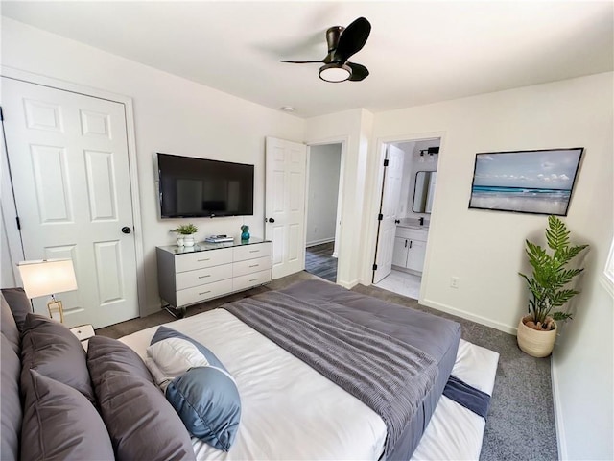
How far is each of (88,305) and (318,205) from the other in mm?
4613

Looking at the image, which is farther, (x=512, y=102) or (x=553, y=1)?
(x=512, y=102)

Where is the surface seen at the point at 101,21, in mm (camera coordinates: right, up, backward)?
(-1401, 1420, -1732)

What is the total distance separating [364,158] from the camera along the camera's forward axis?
11.3 feet

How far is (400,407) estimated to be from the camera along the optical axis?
3.58 feet

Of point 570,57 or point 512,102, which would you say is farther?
point 512,102

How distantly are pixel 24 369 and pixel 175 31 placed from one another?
6.87 feet

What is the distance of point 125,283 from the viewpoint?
98.5 inches

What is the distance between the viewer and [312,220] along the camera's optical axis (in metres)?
6.03

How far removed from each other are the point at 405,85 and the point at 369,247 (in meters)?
2.04

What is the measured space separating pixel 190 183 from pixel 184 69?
1072mm

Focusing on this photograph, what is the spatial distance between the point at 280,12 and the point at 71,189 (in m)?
2.14

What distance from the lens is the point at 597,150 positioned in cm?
210

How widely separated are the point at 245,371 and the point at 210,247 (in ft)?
6.00

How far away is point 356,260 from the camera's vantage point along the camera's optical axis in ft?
12.1

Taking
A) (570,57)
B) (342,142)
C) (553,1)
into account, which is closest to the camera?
(553,1)

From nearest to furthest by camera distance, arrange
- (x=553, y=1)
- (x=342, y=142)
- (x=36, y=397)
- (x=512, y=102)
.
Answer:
1. (x=36, y=397)
2. (x=553, y=1)
3. (x=512, y=102)
4. (x=342, y=142)

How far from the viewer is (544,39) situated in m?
1.67

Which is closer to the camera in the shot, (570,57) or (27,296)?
(27,296)

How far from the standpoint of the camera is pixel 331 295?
2.02 meters

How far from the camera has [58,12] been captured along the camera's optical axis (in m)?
1.68

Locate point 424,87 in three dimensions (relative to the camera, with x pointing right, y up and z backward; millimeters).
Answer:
(1168, 1416, -2529)

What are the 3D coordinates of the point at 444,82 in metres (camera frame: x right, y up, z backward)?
(1.28, 1.38, -2.38)
